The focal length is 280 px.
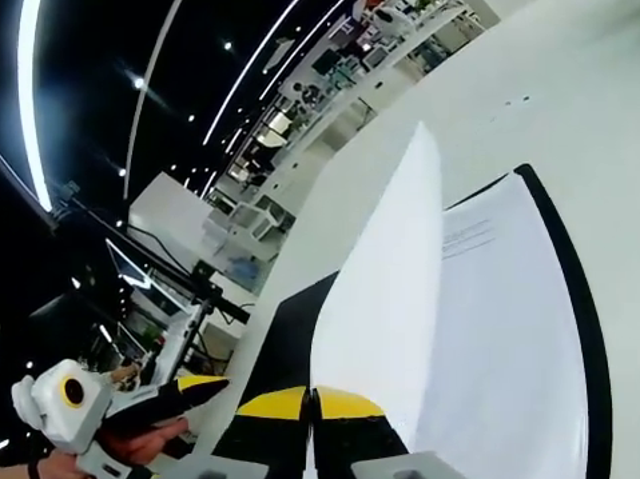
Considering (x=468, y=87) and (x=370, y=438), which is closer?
(x=370, y=438)

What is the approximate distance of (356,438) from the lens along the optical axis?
6.8 cm

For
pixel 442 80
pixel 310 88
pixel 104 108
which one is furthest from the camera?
pixel 310 88

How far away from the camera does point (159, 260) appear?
65.0cm

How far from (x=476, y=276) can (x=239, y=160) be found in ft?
18.289

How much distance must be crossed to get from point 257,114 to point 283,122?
2.107 feet

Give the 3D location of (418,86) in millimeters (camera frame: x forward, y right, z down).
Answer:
(761, 313, -490)

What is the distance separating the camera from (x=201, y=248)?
13.590 ft

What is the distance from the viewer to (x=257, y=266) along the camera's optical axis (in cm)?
414.6

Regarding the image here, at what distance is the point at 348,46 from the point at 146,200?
4.298 meters

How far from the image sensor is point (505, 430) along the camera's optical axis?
10.4cm

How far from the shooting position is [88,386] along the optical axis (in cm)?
15.9

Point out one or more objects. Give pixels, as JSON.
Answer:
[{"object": "page", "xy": [382, 303]}]

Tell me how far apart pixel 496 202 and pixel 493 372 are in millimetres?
164

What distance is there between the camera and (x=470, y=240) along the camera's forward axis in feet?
0.765

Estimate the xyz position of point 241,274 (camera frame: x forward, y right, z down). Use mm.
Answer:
(4029, -1160, 502)

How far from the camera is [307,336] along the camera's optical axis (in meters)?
0.380

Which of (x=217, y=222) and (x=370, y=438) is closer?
(x=370, y=438)
